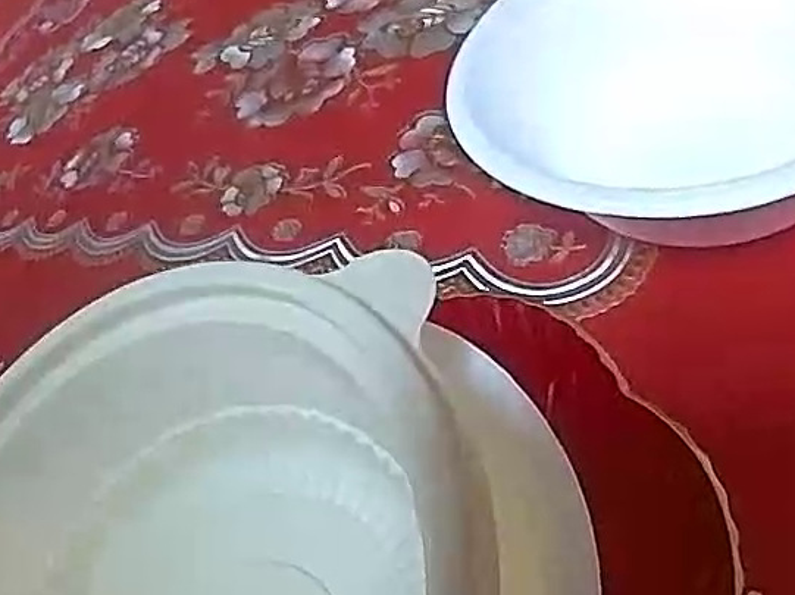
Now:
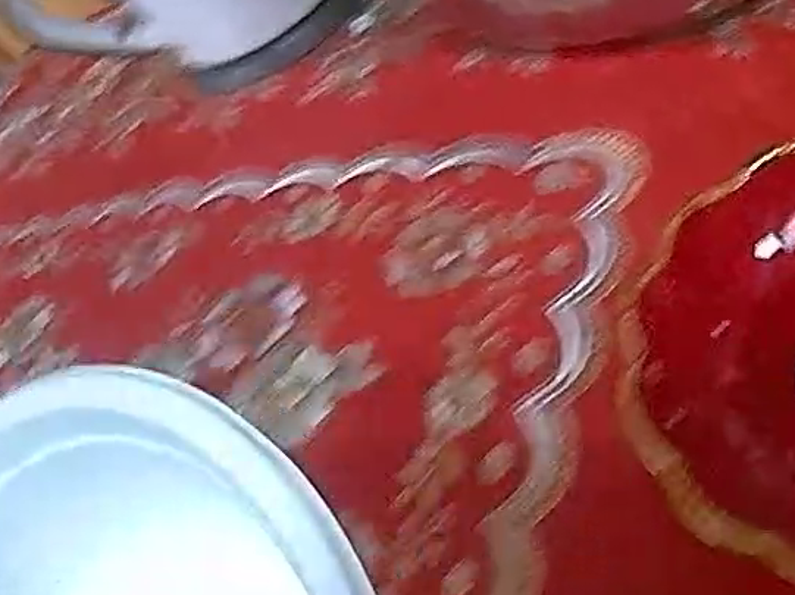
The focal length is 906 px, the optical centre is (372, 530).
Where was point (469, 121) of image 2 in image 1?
out of view
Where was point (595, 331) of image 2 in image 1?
out of view
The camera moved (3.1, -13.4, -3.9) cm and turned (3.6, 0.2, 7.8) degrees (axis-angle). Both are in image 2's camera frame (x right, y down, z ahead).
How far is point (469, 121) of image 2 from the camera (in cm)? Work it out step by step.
Match in image 1: out of view, so can't triangulate
Depth: about 40.3 cm
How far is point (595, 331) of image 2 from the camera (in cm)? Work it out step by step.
Match in image 1: out of view, so can't triangulate
Depth: about 31.8 cm
